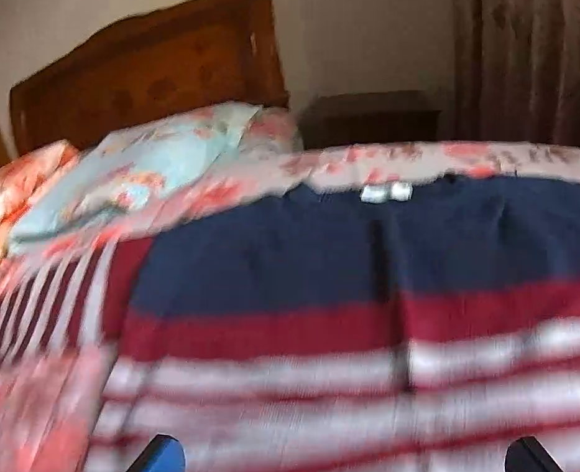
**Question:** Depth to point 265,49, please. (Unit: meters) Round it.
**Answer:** 1.51

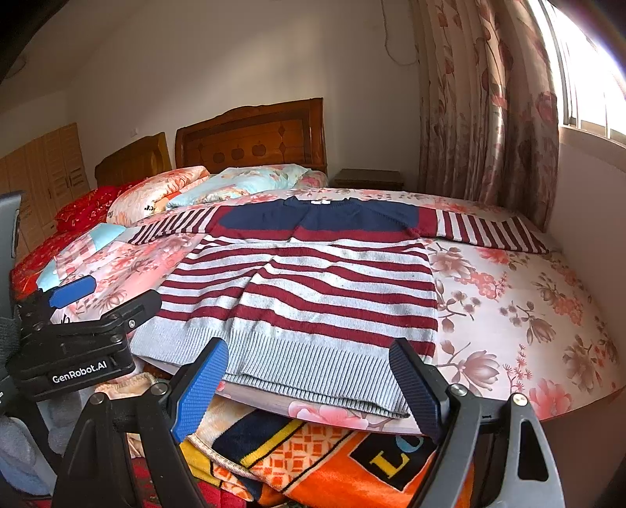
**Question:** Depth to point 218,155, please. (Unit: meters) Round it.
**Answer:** 1.90

